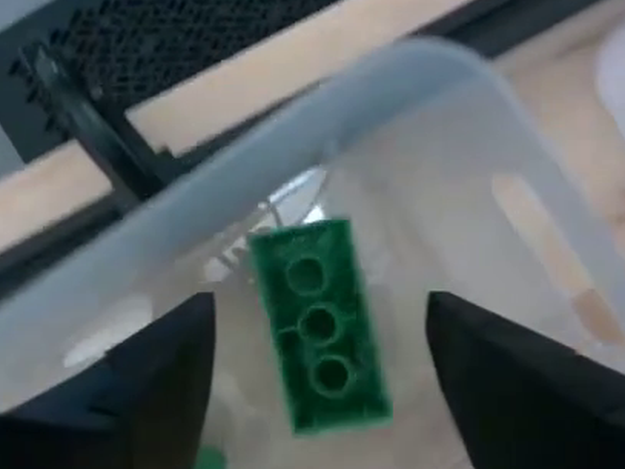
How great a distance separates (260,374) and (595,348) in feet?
0.418

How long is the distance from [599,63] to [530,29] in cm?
3.5

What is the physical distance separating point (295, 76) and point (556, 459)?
153mm

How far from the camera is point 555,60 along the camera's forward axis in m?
0.196

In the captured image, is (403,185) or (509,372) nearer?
(509,372)

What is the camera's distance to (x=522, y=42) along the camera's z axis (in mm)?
193

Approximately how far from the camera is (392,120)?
189mm

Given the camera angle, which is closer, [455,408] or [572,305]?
[455,408]

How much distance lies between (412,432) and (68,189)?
157mm

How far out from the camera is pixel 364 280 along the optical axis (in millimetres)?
187

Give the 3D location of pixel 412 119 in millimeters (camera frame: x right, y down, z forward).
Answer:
(37, -43, 190)

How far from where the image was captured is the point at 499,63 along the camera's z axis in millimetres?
194

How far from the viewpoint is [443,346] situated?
100 mm

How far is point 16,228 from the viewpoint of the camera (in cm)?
17.6

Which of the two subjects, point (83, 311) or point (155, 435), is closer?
point (155, 435)

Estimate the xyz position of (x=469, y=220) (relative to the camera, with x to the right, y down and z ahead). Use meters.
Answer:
(0.059, -0.005, 0.193)

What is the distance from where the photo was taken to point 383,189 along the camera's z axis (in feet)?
0.620
